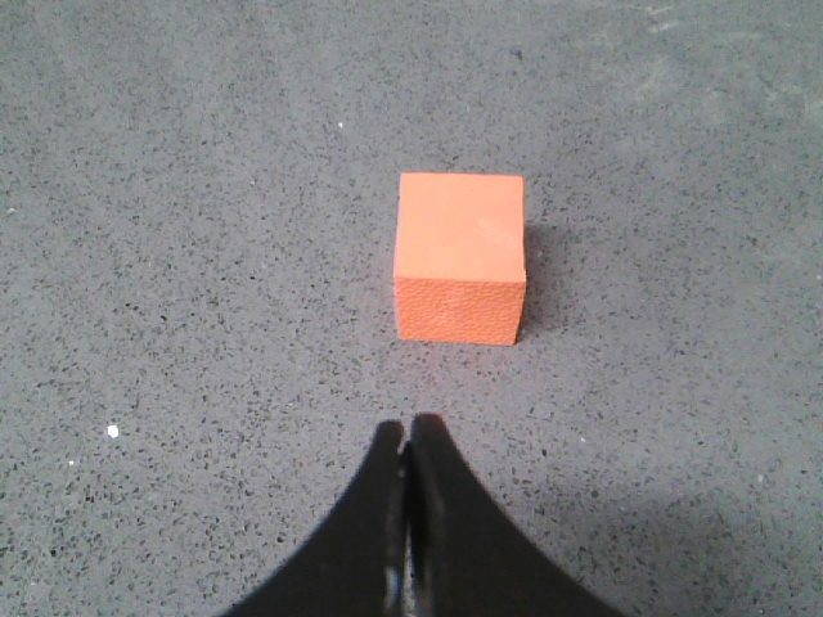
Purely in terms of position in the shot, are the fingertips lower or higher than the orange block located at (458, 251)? Lower.
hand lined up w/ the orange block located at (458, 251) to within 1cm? No.
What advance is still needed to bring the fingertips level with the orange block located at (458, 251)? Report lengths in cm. Approx. 17.1cm.
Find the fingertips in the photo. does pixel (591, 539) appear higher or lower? Lower.
